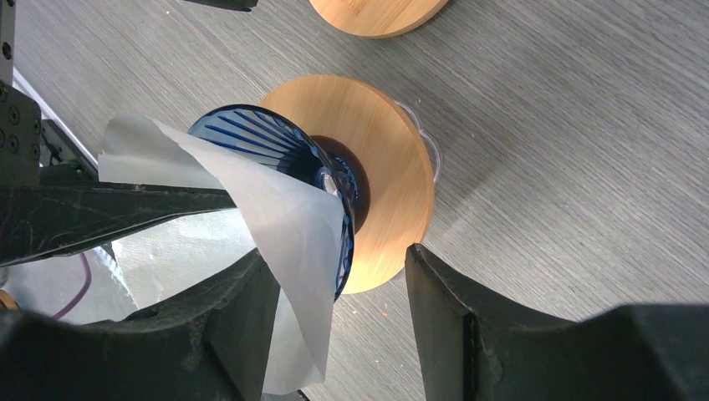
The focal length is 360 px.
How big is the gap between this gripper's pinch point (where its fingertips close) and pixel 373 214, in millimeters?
39

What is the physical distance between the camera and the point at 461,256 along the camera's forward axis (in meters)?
0.267

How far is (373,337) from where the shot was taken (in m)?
0.323

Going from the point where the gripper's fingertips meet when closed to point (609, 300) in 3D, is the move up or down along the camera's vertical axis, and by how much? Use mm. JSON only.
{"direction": "down", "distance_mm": 43}

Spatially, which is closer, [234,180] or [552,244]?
[234,180]

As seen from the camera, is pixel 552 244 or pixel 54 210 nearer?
pixel 54 210

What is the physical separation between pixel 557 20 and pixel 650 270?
15.8 centimetres

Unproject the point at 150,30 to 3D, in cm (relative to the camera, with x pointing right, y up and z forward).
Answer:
(-19.9, 17.4, 35.6)

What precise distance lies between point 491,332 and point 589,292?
220 mm

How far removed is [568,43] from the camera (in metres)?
0.206

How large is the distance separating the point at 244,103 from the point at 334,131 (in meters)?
0.175

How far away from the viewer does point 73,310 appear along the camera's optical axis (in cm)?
58.1

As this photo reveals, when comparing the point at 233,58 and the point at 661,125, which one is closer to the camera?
the point at 661,125

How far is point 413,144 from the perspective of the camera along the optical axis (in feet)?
0.543

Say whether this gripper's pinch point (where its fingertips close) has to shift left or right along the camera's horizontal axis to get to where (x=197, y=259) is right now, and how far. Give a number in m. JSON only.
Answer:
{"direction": "left", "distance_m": 0.064}

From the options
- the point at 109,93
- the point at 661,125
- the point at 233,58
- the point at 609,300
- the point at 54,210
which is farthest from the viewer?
the point at 109,93

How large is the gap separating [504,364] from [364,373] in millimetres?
312

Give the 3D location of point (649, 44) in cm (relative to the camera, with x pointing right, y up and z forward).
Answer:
(15.9, 8.5, 19.0)

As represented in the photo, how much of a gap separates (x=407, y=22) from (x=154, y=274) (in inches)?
7.72

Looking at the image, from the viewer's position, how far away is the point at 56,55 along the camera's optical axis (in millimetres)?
439

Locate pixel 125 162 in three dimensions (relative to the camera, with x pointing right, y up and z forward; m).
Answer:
(-0.084, 0.016, 0.134)

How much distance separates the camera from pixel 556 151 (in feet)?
0.729

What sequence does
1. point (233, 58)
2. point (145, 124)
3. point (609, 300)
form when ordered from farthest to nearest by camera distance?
point (233, 58) → point (609, 300) → point (145, 124)

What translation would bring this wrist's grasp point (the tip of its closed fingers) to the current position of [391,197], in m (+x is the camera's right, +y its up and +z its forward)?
(0.023, 0.022, 0.027)

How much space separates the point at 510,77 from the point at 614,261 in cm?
13.2

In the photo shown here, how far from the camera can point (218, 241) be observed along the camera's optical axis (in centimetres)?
15.9

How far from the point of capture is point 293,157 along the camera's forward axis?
164mm
